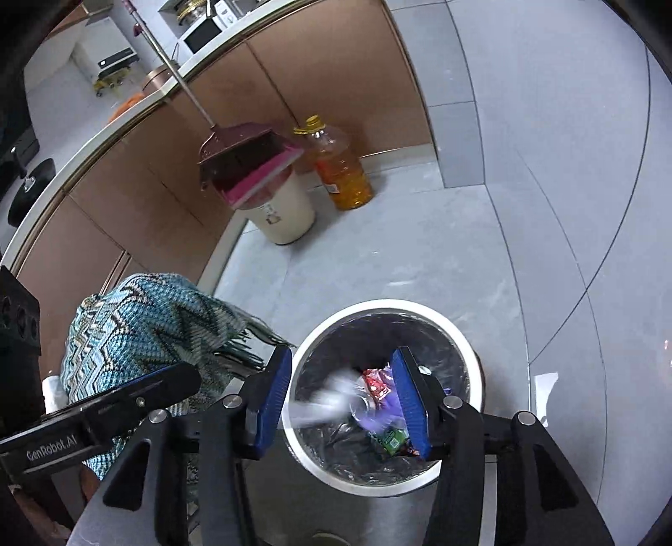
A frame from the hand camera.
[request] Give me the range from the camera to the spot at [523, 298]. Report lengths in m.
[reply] 0.460 meters, roughly.
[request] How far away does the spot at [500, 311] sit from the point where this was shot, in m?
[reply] 0.504 meters.
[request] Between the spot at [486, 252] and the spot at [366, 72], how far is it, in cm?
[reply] I'd say 67.3 centimeters.
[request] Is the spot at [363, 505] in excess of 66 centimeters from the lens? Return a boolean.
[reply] false
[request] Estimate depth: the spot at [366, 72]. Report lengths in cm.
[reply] About 62.5 centimeters from the camera.
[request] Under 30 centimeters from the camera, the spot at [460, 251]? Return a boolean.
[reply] false
